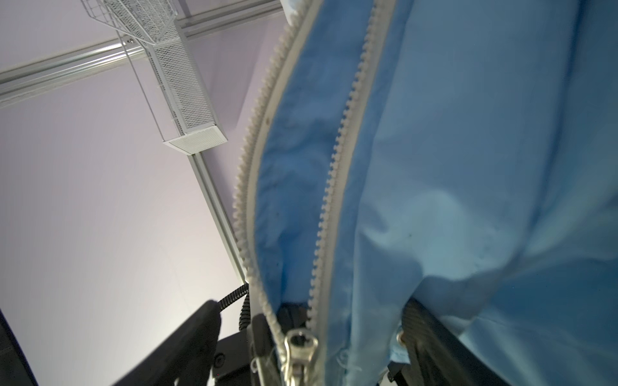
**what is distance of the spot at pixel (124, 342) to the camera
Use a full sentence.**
From the viewpoint of this photo, the spot at pixel (124, 342) is 54.9 cm away.

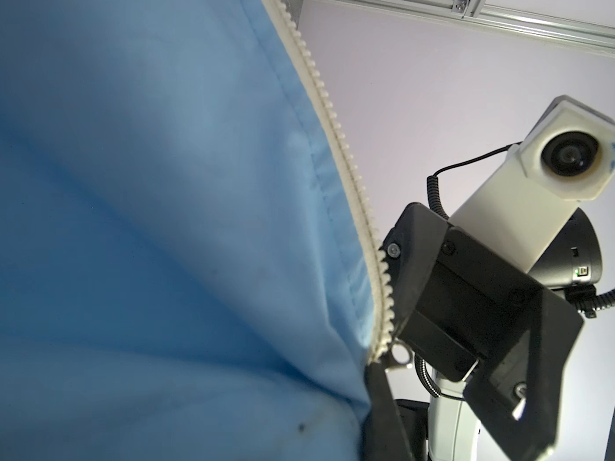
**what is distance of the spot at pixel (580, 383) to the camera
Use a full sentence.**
From the viewpoint of this photo, the spot at pixel (580, 383) is 65.5 cm away.

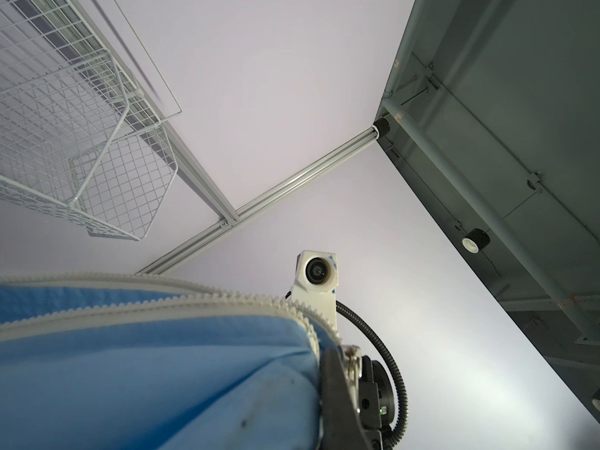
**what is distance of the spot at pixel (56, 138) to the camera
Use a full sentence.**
From the viewpoint of this photo, the spot at pixel (56, 138) is 34.2 cm away.

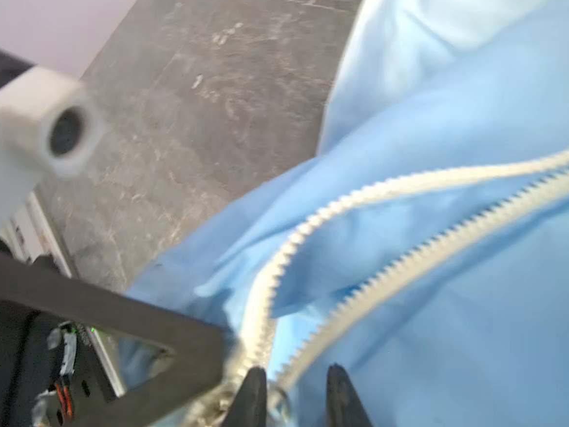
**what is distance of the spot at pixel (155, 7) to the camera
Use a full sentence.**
From the viewpoint of this photo, the spot at pixel (155, 7) is 38.8 cm away.

